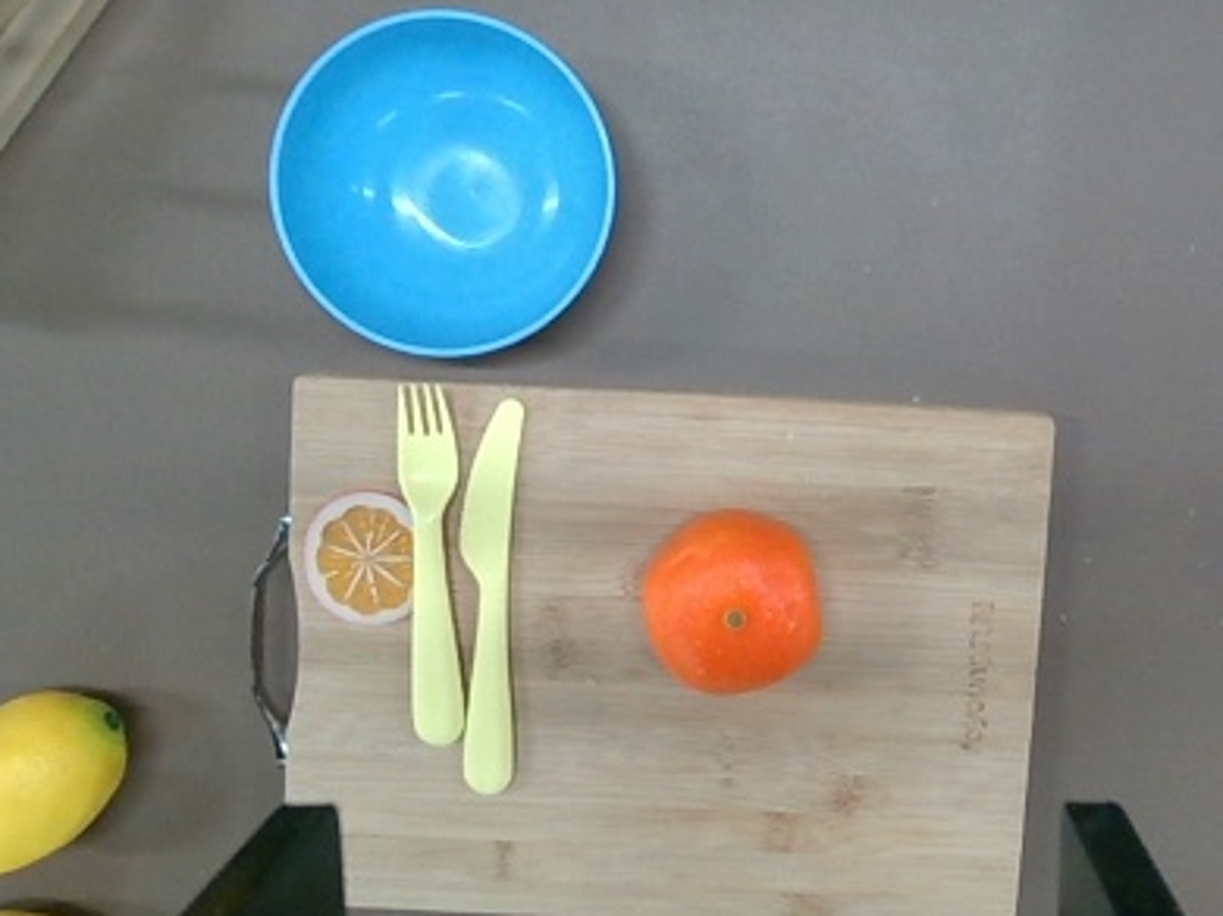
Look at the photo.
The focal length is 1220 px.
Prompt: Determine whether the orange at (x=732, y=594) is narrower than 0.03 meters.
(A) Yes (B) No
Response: (B) No

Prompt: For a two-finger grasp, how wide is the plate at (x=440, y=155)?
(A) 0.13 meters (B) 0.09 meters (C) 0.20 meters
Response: (A) 0.13 meters

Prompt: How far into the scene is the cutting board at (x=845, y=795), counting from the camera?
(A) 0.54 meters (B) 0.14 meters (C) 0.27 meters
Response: (A) 0.54 meters

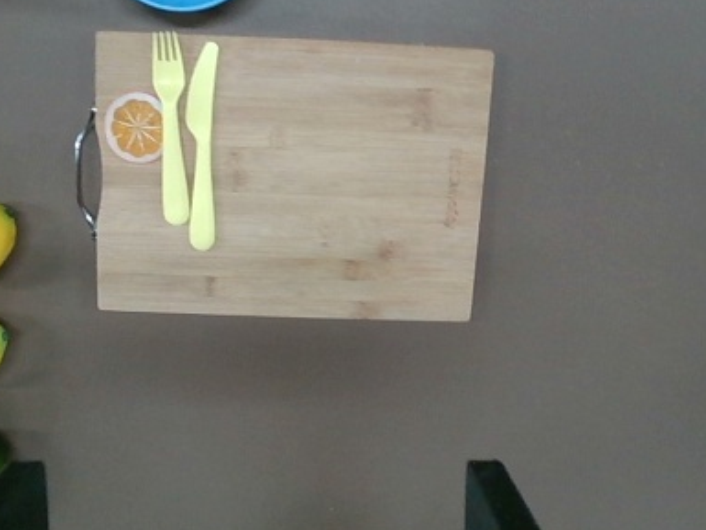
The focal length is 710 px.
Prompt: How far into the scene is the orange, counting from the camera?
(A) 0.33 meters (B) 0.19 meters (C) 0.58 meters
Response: (C) 0.58 meters

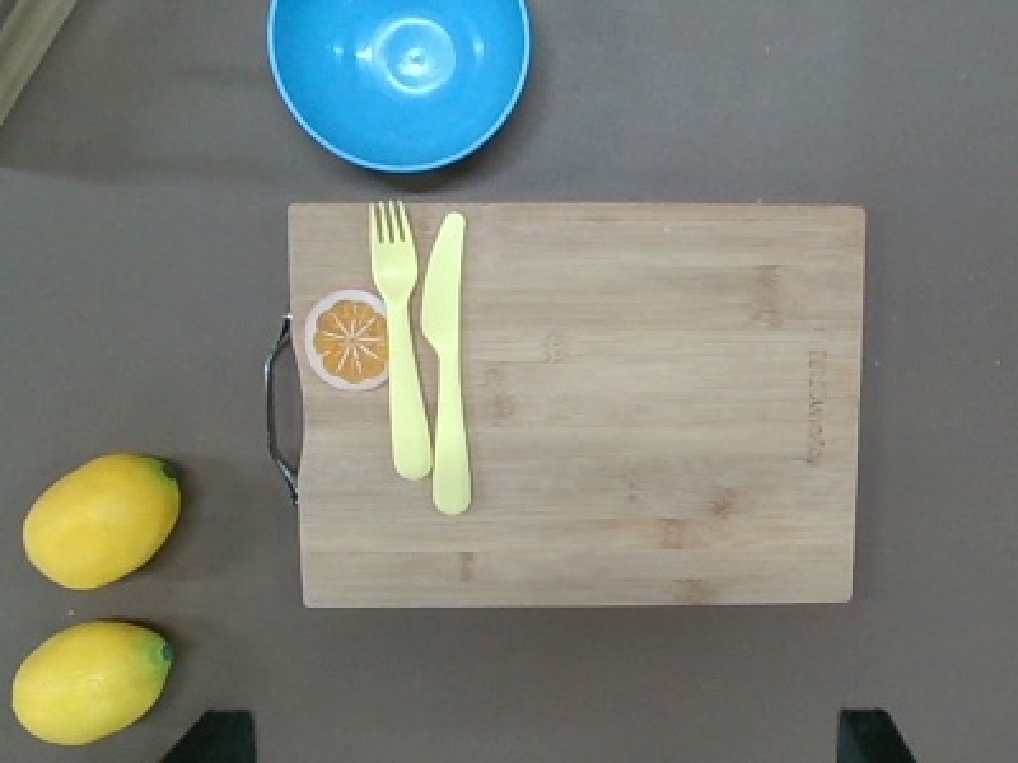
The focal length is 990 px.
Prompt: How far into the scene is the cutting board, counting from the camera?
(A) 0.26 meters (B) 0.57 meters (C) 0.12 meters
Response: (B) 0.57 meters

